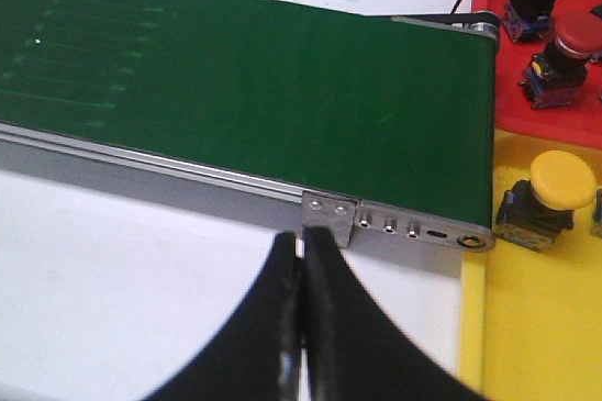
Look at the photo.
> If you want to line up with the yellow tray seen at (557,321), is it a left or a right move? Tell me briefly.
Going by the photo, right.
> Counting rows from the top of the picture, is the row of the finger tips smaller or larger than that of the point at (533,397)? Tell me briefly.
The row number is smaller for the finger tips.
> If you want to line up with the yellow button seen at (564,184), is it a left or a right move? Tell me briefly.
Going by the photo, right.
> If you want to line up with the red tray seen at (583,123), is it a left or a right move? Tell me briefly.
Going by the photo, right.
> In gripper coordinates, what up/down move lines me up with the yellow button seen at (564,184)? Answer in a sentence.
The gripper should go 7.2 cm down.
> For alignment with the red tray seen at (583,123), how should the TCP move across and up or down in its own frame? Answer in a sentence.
The gripper should go 22.0 cm right and 7.9 cm down.
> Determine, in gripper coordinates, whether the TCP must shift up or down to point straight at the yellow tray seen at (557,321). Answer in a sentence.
You'd move down.
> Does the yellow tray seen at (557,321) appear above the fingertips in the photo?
No.
